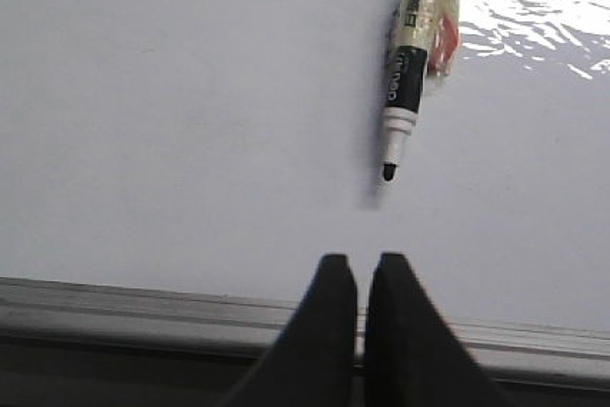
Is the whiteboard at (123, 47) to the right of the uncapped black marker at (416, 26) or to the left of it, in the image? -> left
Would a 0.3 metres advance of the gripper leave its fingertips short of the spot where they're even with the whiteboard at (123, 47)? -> No
